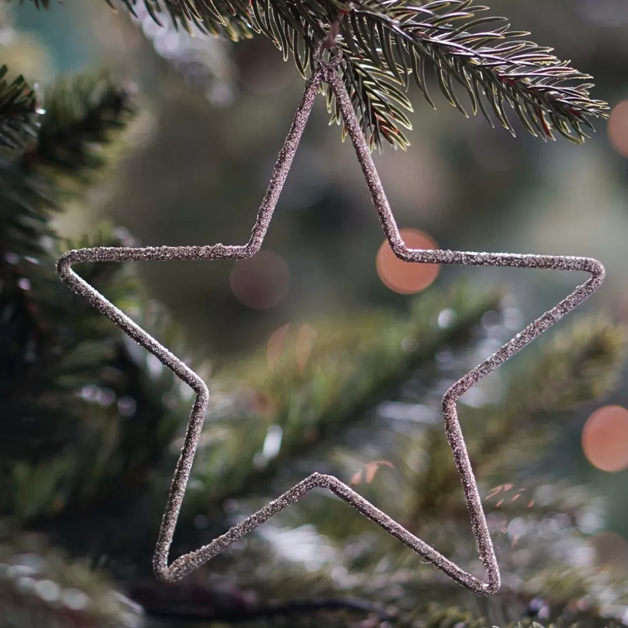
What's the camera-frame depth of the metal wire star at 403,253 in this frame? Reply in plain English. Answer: The camera is 0.170 meters from the metal wire star at 403,253.
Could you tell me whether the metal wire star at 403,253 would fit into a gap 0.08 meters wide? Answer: No.
